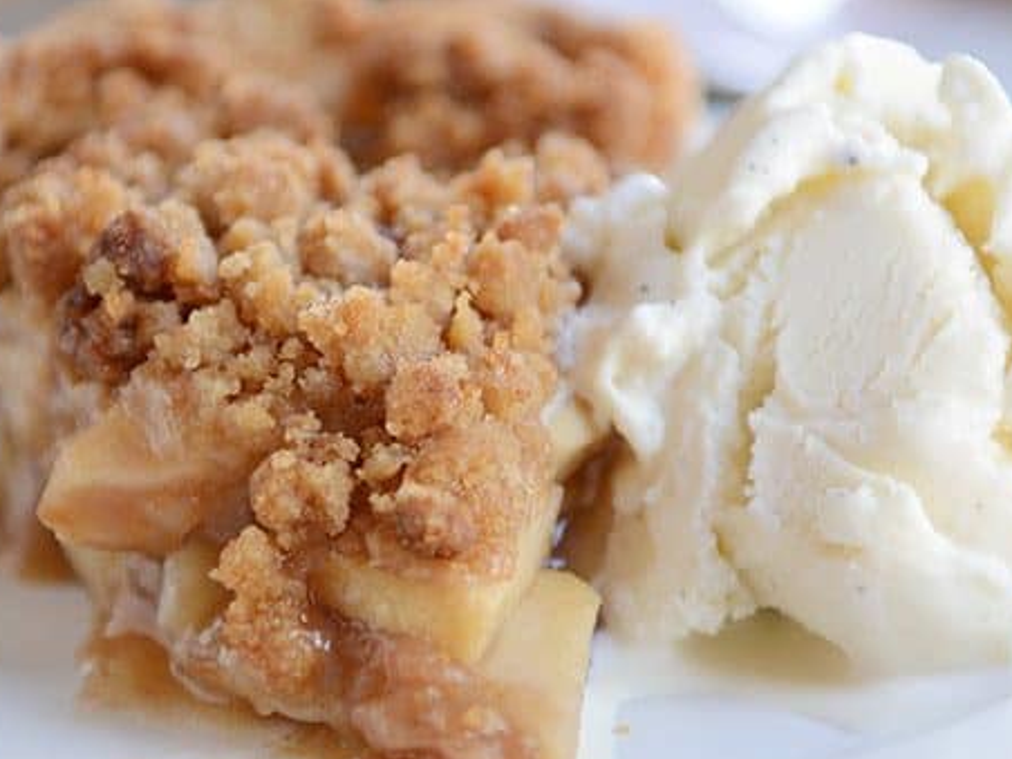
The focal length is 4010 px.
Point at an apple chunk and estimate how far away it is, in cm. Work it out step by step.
Location: (435, 592)
Edges: (328, 605), (533, 576)
Size in the image = √((533 - 328)² + (605 - 576)²) = 207 px
Physical size ≈ 2.2 cm
Depth = focal length × physical size / size in the image = 4010 × 2.2 / 207 = 42.6 cm
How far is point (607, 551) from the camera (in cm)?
44.9
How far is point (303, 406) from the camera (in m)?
0.434
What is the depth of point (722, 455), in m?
0.445
